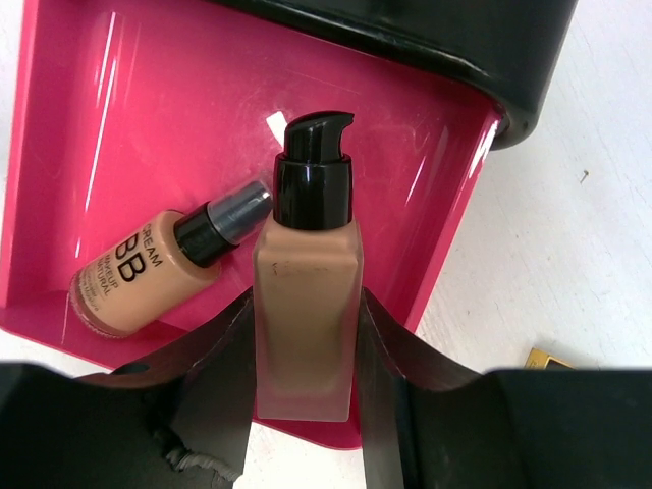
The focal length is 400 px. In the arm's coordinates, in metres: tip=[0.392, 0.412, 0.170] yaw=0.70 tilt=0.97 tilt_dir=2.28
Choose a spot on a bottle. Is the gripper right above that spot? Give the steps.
Bottle: pixel (306, 295)
Spot straight below the gripper: (309, 294)
Offset right in the picture: about 0.001 m
Offset up in the picture: about 0.002 m
Picture right, in the arm's axes = (cos(yaw), sin(yaw)) = (cos(0.70), sin(0.70)) = (0.765, 0.644)
Picture up, in the arm's axes = (-sin(yaw), cos(yaw)) = (-0.644, 0.765)
Move = offset right * picture right + offset up * picture up = 0.001 * (0.765, 0.644) + 0.002 * (-0.644, 0.765) = (-0.001, 0.002) m
Goal = tip + move = (0.392, 0.412) + (-0.001, 0.002) = (0.391, 0.414) m
Length of the move = sqrt((-0.001)^2 + 0.002^2) = 0.002 m
Lined up (within 0.02 m)? 0.002 < 0.02, so yes
